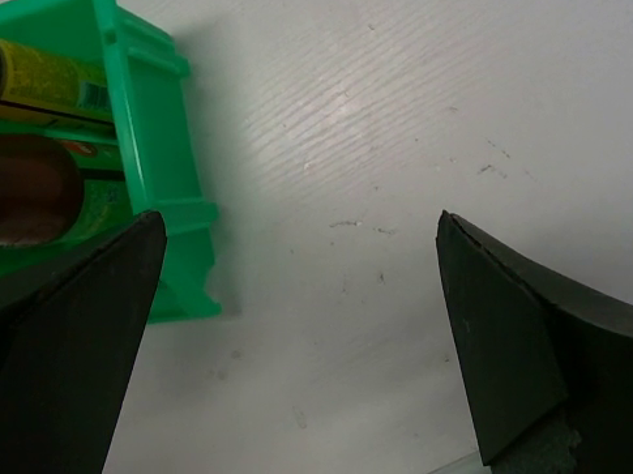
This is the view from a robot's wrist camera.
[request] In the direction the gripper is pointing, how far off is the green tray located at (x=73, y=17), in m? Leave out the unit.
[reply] 0.143
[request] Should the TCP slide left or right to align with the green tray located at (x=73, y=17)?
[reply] left
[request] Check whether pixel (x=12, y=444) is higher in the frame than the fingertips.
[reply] no
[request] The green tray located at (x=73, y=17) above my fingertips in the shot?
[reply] yes
